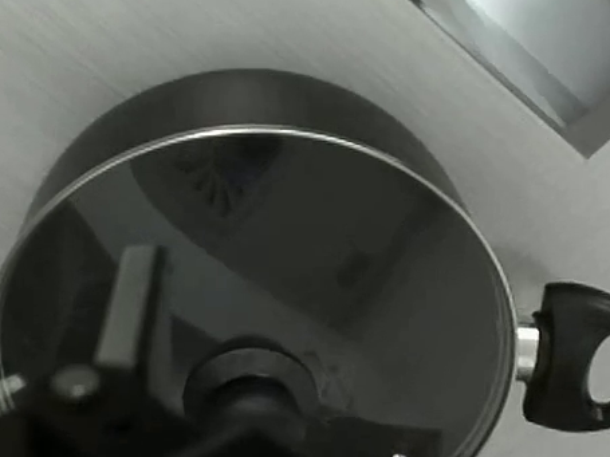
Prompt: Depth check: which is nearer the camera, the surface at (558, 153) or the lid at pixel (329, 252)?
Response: The lid at pixel (329, 252).

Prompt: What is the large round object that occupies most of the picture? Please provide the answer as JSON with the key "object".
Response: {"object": "cooking pot with a glass lid"}

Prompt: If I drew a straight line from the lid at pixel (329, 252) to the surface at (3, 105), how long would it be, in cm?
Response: 19.6 cm.

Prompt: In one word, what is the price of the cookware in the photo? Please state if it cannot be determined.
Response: Unknown

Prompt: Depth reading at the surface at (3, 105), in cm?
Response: 50.8 cm.

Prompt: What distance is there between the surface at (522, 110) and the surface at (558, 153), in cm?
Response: 3.4 cm.

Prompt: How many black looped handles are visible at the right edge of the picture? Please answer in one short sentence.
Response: There is one black looped handle at the right edge.

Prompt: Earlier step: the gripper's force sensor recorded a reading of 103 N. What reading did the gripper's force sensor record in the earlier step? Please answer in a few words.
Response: A reading of 103 N.

